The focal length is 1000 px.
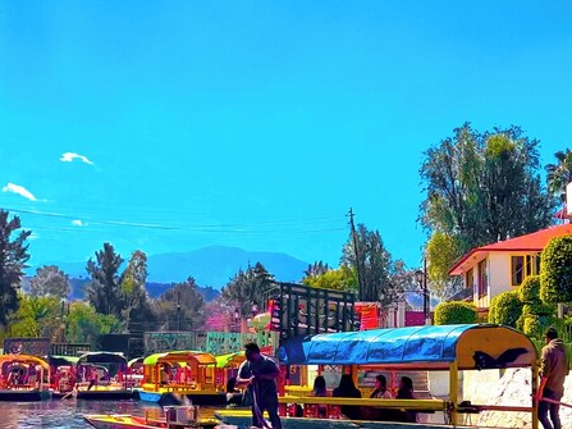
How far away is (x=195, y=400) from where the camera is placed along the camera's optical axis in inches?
1924

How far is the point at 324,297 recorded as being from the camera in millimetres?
44886

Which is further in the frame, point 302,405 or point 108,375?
point 108,375

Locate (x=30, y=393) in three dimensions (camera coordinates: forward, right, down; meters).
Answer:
(55.91, -14.34, 10.05)

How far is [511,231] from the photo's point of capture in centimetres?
6083

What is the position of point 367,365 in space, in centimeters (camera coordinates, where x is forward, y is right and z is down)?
(2325, 193, 355)

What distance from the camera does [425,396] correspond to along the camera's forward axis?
39.0m

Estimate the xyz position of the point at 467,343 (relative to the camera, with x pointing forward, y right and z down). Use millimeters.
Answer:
(21413, 3942, 2804)

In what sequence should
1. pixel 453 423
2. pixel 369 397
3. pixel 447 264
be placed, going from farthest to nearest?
pixel 447 264 > pixel 369 397 > pixel 453 423

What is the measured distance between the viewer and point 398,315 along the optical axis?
61.3 meters

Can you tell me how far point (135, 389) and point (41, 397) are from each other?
18.0 ft

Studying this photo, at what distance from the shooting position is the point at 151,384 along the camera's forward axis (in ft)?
179

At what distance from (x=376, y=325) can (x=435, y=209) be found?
11837 millimetres

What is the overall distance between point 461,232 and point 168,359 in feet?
66.1

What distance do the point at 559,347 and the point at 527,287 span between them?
15.0 meters

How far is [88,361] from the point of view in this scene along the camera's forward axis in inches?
2847

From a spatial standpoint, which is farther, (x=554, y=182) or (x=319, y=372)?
(x=554, y=182)

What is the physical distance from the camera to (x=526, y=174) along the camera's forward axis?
203 feet

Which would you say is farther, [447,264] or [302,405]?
[447,264]

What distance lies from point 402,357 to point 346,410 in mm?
2955

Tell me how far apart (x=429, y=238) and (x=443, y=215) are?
1.83 m

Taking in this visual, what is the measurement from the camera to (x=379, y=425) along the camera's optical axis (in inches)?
881

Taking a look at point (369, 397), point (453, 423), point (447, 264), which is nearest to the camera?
point (453, 423)
